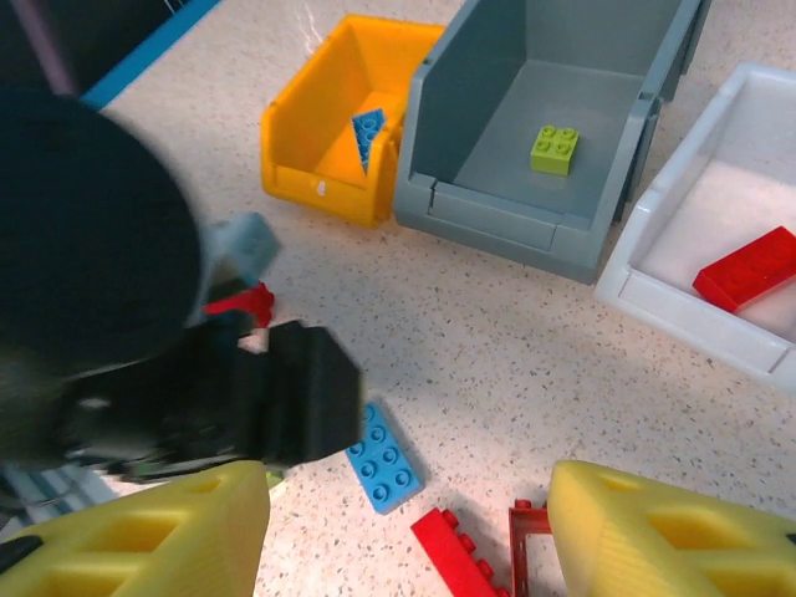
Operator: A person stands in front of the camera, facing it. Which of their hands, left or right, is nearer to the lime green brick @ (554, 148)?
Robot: Left.
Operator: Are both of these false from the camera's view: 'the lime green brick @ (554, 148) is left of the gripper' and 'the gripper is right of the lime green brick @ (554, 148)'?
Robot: Yes.
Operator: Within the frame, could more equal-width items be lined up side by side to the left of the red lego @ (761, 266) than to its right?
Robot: Yes.
